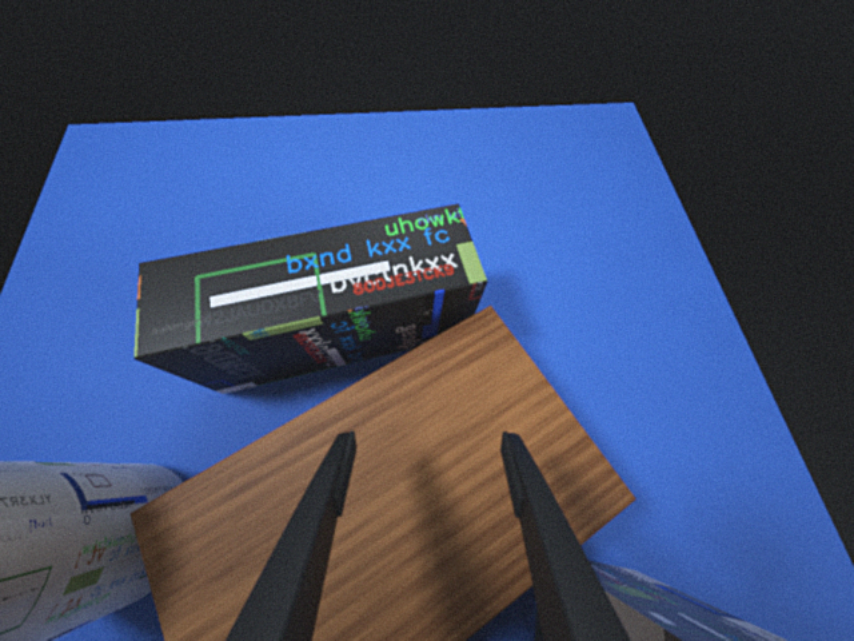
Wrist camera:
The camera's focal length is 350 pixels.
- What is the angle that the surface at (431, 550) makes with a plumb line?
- 90°
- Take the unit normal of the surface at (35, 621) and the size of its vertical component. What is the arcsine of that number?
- 0°
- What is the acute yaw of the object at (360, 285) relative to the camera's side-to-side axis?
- 15°
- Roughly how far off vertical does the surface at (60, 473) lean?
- 1°
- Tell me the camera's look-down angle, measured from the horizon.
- 67°
